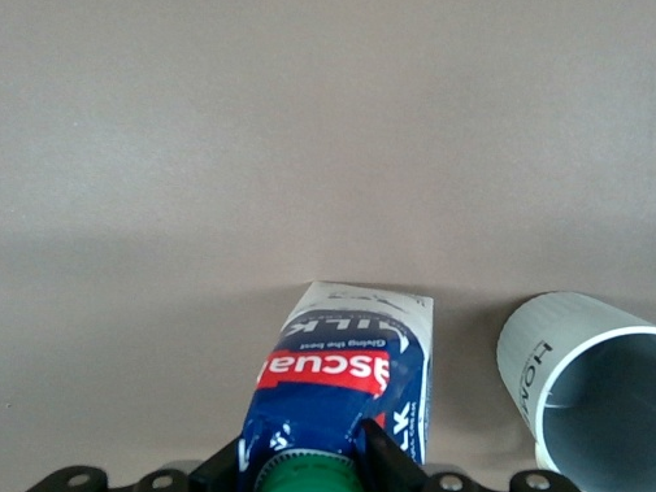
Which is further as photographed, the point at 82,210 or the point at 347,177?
the point at 82,210

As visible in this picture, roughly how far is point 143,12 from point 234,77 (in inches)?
2.67

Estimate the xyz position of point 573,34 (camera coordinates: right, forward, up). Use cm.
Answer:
(14.1, 28.5, 12.1)

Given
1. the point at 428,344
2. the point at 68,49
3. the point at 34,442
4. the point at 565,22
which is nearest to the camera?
the point at 428,344

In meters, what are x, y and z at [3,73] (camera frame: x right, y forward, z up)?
(-0.203, 0.328, 0.108)

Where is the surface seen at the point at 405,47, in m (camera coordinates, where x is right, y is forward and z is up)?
(0.046, 0.297, 0.116)

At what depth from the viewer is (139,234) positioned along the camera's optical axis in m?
0.327

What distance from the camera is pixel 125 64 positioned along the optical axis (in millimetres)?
318

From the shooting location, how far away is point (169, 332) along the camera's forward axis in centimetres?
33.0

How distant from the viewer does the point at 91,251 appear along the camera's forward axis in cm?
33.1

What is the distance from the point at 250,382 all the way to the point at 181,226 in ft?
0.359

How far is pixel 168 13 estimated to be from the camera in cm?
31.2

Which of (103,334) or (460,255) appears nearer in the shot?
(460,255)

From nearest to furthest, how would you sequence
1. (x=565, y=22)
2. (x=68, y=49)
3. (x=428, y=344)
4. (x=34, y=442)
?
(x=428, y=344)
(x=565, y=22)
(x=68, y=49)
(x=34, y=442)

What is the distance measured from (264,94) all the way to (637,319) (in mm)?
236

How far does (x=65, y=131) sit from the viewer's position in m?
0.326

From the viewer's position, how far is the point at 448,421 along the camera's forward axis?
0.314 m

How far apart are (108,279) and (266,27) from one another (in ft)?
0.614

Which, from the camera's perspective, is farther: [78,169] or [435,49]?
[78,169]

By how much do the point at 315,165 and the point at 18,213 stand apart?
19.7 cm

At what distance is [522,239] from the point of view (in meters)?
0.299

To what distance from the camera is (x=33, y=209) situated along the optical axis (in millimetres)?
334

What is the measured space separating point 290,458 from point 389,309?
4.34 inches
